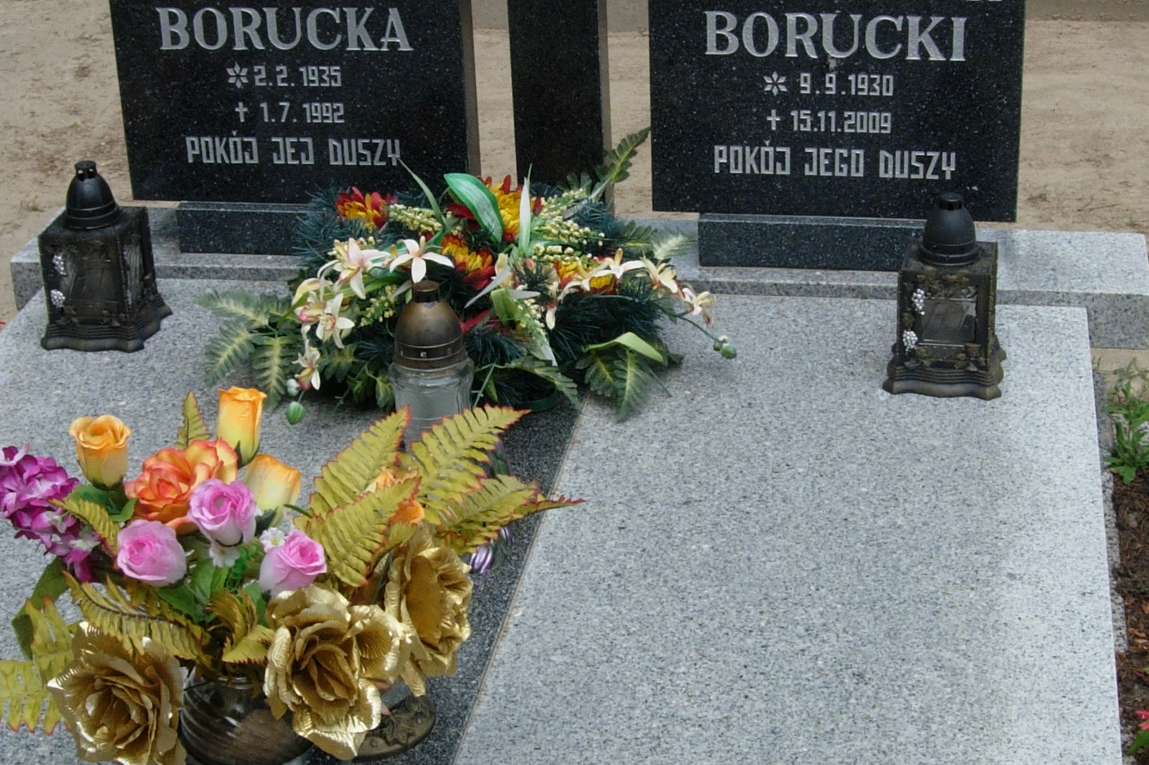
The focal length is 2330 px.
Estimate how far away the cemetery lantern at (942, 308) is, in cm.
297.0
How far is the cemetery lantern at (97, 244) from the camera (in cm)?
315.7
